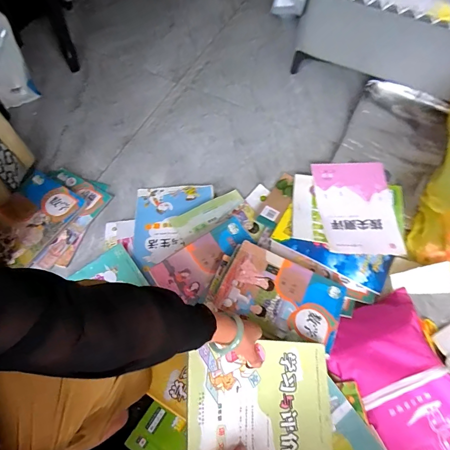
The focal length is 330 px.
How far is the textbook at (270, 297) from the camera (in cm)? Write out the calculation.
Edges: (224, 270), (338, 325)
True span ≈ 27.9 cm
Span in pixels = √((338 − 224)² + (325 − 270)²) = 127 px
Depth = focal length × true span ÷ span in pixels = 330 × 27.9 ÷ 127 = 72.5 cm
